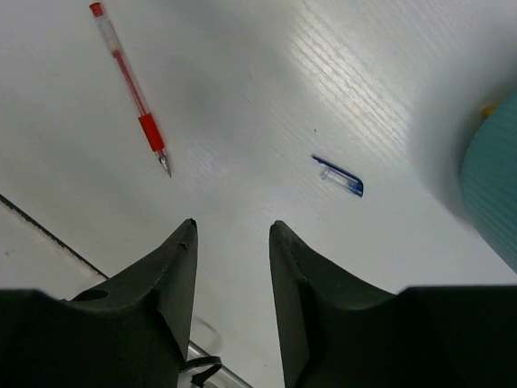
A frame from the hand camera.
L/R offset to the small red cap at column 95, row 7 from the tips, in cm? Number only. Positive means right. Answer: -9.7
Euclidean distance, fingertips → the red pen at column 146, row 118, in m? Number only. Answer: 0.160
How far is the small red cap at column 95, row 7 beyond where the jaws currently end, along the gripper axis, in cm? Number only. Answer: 17.3
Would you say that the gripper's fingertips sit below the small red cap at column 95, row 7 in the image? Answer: yes
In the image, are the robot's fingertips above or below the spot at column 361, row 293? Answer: above
